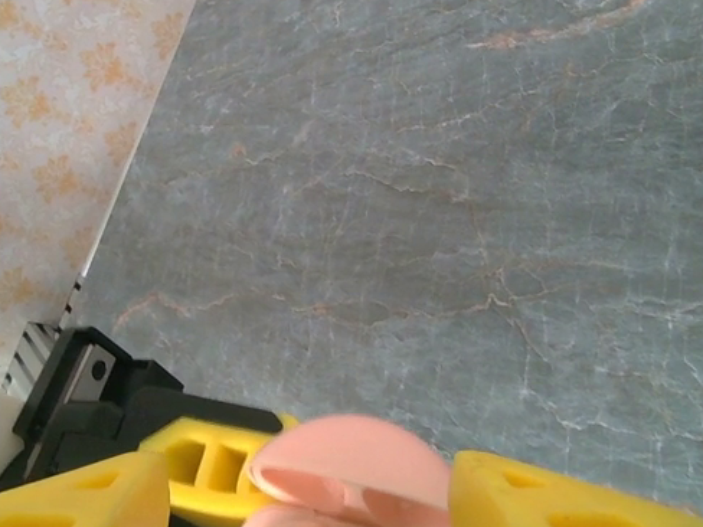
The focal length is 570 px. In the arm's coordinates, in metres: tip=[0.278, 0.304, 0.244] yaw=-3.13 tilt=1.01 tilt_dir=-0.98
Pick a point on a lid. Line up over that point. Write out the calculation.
Lid: pixel (360, 470)
Spot straight below the gripper: (367, 473)
Error right in the picture ≈ -0.001 m
Error up in the picture ≈ 0.001 m
Picture right, in the arm's axes = (cos(yaw), sin(yaw)) = (cos(-3.13), sin(-3.13)) = (-1.000, -0.012)
Picture up, in the arm's axes = (-sin(yaw), cos(yaw)) = (0.012, -1.000)
Move = error right · picture right + error up · picture up = -0.001 · (-1.000, -0.012) + 0.001 · (0.012, -1.000) = (0.001, -0.001) m
Goal = tip + move = (0.278, 0.304) + (0.001, -0.001) = (0.279, 0.303) m
Length of the move = √(0.001² + (-0.001)²) = 0.001 m
Already lined up (within 0.02 m)? 0.001 < 0.02, so yes
